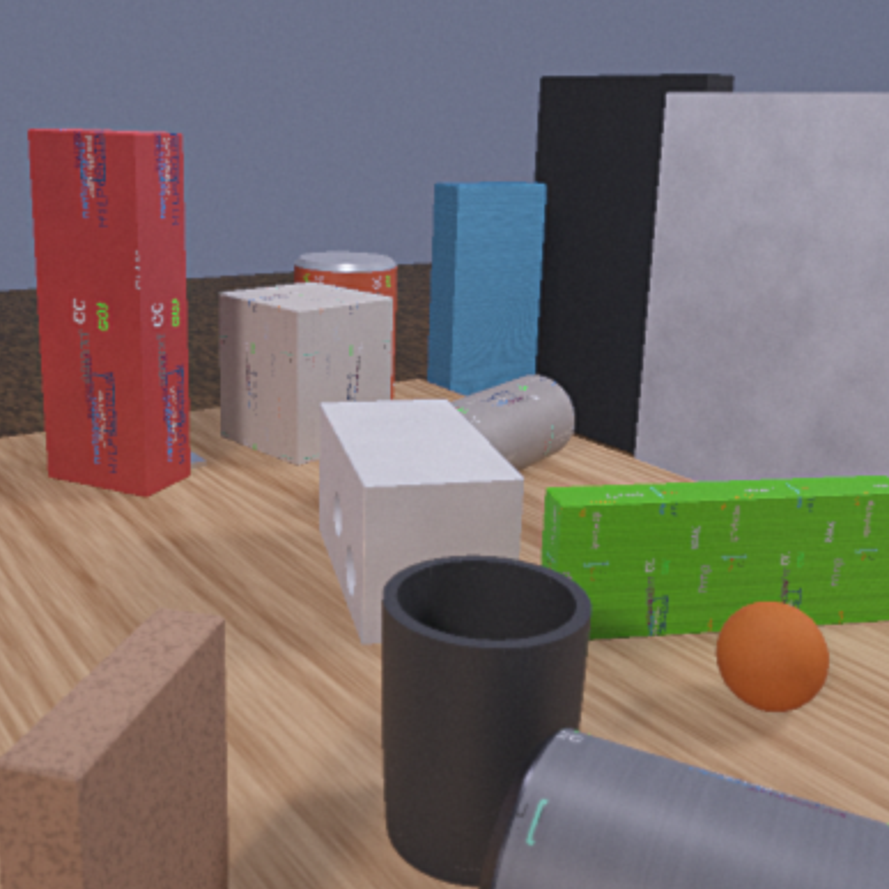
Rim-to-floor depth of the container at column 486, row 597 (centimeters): 7
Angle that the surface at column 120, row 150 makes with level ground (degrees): 90
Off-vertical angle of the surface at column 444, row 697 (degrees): 1
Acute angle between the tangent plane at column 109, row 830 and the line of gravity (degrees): 0
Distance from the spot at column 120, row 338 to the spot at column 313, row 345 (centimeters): 12
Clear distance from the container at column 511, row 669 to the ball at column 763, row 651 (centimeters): 9
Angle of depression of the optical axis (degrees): 17
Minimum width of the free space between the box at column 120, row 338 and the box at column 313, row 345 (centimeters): 6
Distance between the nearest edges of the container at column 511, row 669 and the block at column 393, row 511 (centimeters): 9
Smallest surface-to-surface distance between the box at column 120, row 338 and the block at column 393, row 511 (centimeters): 11
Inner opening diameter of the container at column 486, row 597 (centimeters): 5
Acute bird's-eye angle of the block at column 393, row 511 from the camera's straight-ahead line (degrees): 15
